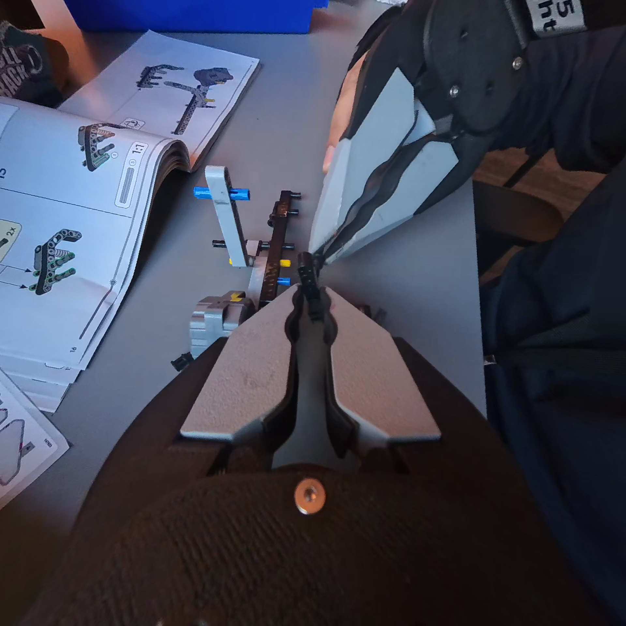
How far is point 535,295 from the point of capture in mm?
223

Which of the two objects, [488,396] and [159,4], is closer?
[488,396]

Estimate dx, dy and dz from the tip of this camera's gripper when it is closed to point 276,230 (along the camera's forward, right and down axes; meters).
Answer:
(0.035, -0.026, -0.044)

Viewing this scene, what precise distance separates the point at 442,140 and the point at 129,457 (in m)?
0.203

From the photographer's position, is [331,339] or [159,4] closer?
[331,339]

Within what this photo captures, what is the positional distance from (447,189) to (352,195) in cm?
6.5

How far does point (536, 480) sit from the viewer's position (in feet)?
0.622

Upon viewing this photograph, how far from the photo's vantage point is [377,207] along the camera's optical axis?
0.511ft

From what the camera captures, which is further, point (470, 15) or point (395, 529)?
point (470, 15)

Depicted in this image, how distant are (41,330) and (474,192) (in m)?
0.487

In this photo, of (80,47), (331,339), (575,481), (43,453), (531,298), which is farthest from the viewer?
(80,47)

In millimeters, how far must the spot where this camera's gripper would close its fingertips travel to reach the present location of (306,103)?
251

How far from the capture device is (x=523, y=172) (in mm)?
885

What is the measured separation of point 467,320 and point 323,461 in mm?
145

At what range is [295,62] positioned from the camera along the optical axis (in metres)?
0.317

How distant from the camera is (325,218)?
0.155 meters

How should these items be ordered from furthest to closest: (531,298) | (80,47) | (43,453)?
1. (80,47)
2. (531,298)
3. (43,453)

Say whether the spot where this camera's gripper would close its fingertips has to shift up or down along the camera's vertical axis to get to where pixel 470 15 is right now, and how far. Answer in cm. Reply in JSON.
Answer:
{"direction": "up", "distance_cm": 13.1}

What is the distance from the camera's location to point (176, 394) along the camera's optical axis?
0.074 m

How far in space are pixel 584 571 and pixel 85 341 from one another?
33.4 cm

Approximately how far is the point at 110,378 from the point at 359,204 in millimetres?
202

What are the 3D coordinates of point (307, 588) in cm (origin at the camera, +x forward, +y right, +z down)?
(4.0, -0.1, 4.2)

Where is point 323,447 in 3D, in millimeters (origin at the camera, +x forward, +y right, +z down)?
(148, 6, 76)

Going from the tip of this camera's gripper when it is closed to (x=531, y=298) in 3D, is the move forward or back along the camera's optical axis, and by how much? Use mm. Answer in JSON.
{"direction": "forward", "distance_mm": 72}

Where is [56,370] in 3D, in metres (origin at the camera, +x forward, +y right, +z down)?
(0.143, -0.139, 0.031)

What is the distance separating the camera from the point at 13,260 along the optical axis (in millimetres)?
161

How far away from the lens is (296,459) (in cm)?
14.3
